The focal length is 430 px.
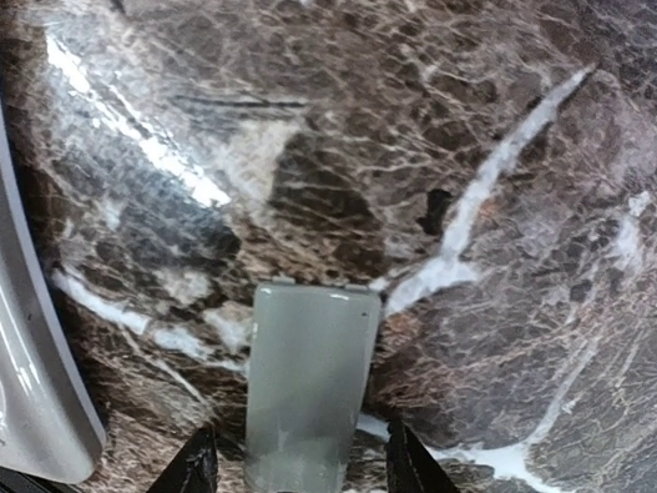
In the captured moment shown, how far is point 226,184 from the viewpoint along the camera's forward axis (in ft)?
0.23

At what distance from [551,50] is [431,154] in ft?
0.10

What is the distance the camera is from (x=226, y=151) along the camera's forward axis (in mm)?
69

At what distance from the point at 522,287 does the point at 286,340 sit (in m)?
0.05

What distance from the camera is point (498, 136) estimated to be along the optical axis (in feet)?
0.23

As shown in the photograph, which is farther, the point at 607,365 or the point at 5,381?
the point at 607,365

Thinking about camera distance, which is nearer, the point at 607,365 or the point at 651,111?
the point at 651,111

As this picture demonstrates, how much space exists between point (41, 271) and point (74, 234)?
0.01 m

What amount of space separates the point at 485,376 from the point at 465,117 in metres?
0.06

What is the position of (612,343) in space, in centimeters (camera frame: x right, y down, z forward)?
(7.0, 2.4, 8.8)

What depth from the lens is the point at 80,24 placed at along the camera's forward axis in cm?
5.9

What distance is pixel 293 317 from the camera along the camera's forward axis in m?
0.08

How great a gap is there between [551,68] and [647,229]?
0.04 metres

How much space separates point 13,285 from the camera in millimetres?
64

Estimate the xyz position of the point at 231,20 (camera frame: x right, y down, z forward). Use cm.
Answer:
(-1.5, -3.6, 6.0)

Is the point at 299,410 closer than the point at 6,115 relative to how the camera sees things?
No

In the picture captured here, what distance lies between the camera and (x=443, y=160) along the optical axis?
0.07m

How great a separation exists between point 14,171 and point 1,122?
1.2cm

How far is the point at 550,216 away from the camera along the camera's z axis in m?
0.07

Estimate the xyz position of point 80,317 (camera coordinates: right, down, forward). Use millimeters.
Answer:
(-55, 16, 83)

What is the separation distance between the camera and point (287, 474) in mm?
94
